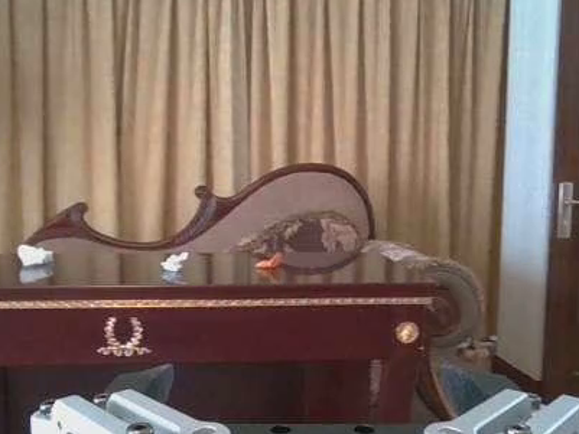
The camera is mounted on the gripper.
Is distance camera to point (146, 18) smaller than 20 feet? yes
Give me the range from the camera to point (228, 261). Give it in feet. 4.3 feet
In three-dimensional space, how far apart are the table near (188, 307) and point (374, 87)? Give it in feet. 8.2 feet
